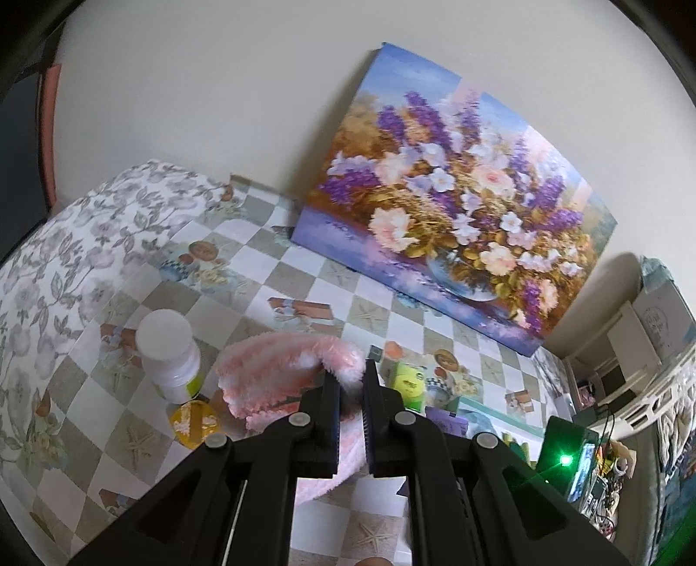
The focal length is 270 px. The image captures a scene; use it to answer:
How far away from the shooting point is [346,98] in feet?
1.27

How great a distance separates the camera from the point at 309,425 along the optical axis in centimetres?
7.5

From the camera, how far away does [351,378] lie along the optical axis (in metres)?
0.10

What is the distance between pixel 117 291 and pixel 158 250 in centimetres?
9.9

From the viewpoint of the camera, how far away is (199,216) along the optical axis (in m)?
0.42

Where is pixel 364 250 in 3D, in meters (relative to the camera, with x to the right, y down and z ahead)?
(0.030, -0.084, 0.456)

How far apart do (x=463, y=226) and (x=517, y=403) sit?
0.35m

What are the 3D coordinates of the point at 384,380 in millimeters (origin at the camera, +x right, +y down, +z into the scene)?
(51, 111, 351)

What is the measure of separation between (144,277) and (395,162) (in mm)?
419

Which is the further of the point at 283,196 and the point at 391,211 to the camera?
the point at 283,196

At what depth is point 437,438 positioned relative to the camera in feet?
0.22

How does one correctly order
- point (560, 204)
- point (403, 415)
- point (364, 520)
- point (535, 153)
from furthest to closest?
point (560, 204) → point (535, 153) → point (364, 520) → point (403, 415)

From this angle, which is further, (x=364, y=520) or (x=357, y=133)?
(x=357, y=133)

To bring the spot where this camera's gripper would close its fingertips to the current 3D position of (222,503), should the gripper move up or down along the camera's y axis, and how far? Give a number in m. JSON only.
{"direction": "down", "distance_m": 0.017}

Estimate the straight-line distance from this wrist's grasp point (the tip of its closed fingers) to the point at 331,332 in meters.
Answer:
0.24

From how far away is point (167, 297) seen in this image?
11.88 inches

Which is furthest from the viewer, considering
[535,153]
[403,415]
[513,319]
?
[513,319]

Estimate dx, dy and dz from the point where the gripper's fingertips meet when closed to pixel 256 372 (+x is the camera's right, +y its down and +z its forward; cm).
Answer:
(-5.2, 0.8, 1.4)

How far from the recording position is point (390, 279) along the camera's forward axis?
0.47 metres

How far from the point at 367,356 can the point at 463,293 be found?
0.768 ft

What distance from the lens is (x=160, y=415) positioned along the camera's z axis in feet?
0.69

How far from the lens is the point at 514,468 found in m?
0.05

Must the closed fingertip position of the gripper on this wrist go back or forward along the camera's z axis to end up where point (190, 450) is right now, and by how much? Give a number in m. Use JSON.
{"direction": "forward", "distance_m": 0.074}

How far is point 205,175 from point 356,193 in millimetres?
374

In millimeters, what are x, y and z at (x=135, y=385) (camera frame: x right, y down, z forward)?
(-234, 96, 216)

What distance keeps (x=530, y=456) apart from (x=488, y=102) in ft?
2.03

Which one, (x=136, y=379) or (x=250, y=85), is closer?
(x=136, y=379)
